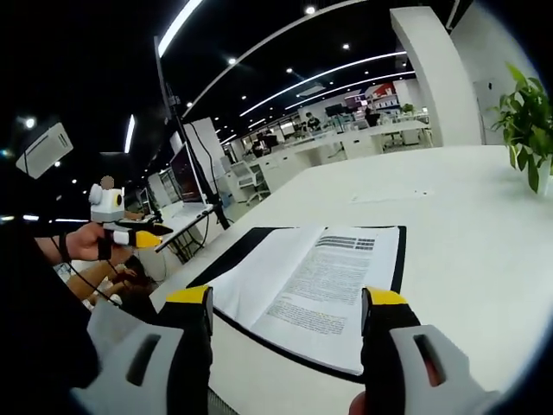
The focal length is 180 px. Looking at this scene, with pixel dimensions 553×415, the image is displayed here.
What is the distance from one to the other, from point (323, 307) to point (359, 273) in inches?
3.31

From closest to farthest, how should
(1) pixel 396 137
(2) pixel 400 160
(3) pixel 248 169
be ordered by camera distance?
(2) pixel 400 160 < (3) pixel 248 169 < (1) pixel 396 137

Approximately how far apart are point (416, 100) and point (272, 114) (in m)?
5.35

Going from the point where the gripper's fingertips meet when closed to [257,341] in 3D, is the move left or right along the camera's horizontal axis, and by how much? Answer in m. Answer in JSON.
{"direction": "left", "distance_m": 0.046}

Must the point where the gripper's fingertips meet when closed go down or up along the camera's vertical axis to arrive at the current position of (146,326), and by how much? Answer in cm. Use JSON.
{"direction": "up", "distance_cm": 1.8}

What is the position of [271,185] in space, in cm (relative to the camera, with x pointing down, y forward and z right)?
(-44.8, 307.2, -20.5)

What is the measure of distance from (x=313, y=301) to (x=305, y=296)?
0.02 m

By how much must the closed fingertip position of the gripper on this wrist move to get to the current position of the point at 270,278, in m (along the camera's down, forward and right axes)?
(0.074, 0.227, -0.030)

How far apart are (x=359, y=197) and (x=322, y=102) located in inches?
243.85

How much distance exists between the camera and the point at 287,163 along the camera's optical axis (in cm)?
273.5

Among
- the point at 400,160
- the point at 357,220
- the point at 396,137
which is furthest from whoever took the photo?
the point at 396,137

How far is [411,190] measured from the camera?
0.45m

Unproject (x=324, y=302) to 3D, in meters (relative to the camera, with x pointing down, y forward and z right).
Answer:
(0.139, 0.252, 0.062)

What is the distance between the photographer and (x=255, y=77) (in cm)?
349.2

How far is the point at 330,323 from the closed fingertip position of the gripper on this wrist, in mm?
140

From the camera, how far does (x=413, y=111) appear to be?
11.868ft

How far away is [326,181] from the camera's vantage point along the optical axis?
0.83 m

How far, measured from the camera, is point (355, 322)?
19.6 centimetres

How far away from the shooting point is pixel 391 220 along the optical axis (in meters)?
0.37

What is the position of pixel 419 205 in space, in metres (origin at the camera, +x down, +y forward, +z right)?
(-0.017, 0.373, 0.346)

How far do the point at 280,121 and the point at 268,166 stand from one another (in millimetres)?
3169

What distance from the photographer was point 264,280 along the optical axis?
1.161ft

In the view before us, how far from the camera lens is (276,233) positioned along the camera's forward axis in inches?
21.15

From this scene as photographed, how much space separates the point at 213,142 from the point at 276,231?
463.0cm

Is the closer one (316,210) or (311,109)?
(316,210)

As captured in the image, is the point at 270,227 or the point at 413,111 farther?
the point at 413,111

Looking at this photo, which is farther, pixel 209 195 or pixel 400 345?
pixel 209 195
